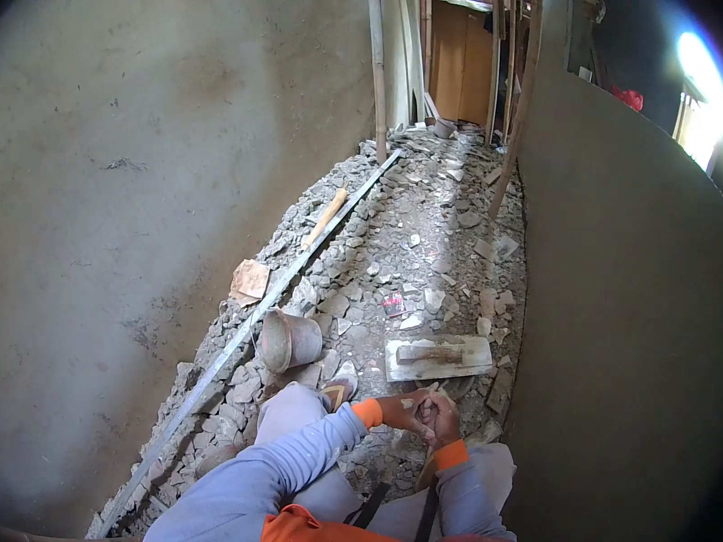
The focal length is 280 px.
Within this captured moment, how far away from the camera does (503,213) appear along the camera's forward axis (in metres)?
1.679

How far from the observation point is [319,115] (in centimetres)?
132.5

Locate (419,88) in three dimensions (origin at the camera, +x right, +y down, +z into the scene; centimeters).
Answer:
(69.4, -204.7, 259.1)

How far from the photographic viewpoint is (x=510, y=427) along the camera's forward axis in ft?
2.692

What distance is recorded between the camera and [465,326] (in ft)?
3.803

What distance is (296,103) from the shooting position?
3.743 ft

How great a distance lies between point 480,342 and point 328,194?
1.061 meters

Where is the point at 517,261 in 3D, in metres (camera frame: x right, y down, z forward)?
(0.912, -0.056, 1.432)

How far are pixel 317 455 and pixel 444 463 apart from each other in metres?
0.242

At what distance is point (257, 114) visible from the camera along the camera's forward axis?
0.939m

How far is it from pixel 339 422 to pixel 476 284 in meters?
1.080

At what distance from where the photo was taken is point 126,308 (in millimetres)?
629

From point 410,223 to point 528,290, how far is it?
73.5 centimetres

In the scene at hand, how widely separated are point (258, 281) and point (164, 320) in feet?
1.454

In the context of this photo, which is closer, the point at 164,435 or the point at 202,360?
the point at 164,435

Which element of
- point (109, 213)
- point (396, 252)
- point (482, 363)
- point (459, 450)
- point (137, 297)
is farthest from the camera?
point (396, 252)

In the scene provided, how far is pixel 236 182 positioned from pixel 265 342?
630 mm

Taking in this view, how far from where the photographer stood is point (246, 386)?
929mm

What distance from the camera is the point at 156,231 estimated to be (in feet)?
2.269

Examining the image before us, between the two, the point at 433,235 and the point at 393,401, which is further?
the point at 433,235

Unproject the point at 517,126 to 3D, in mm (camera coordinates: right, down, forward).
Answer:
(891, -811, 1229)

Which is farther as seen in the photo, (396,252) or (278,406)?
(396,252)

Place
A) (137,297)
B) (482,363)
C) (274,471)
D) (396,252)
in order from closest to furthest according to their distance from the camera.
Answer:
(274,471) → (137,297) → (482,363) → (396,252)
